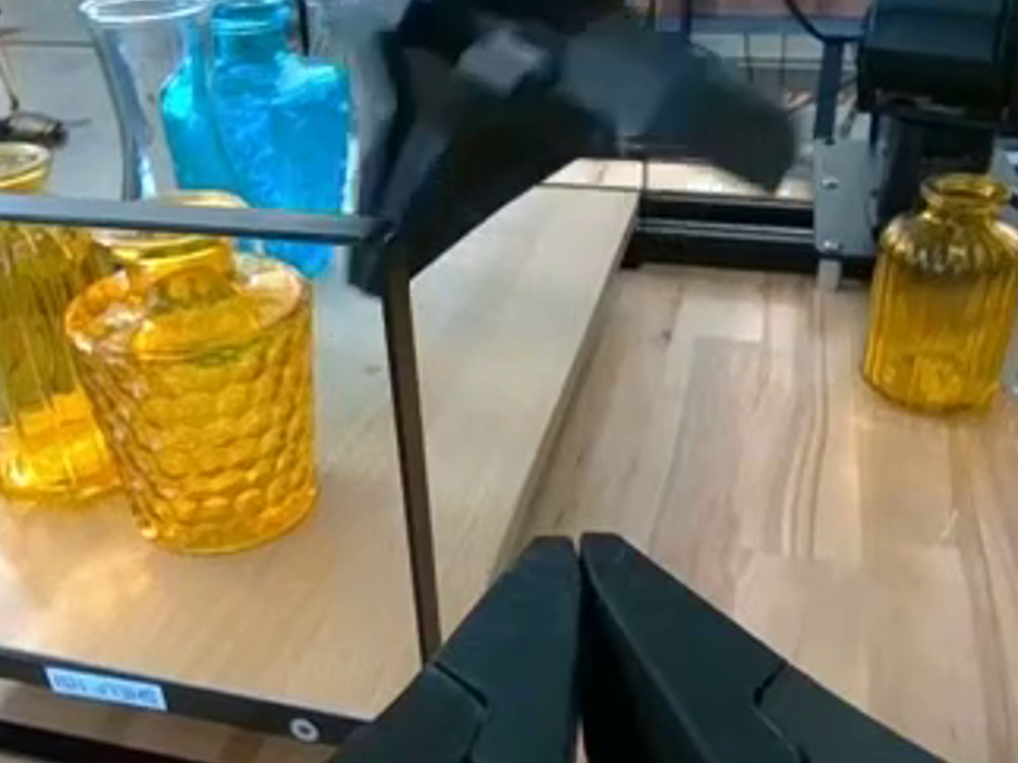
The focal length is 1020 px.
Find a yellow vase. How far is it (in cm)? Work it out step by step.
Position in the image: (950, 250)
Endpoints: (927, 407), (965, 176)
Size in pixels = sqrt((965 - 927)^2 + (407 - 176)^2) = 234 px
True size ≈ 10.1 cm
Distance from the camera = focal length * true size / size in pixels = 1020 * 10.1 / 234 = 44.0 cm
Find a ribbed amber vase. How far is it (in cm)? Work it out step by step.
Position in the image: (187, 329)
Endpoints: (91, 397), (312, 391)
Size in pixels = sqrt((312 - 91)^2 + (397 - 391)^2) = 221 px
True size ≈ 6.7 cm
Distance from the camera = focal length * true size / size in pixels = 1020 * 6.7 / 221 = 30.9 cm
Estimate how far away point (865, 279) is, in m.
0.58
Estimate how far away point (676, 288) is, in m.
0.58
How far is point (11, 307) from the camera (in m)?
0.32
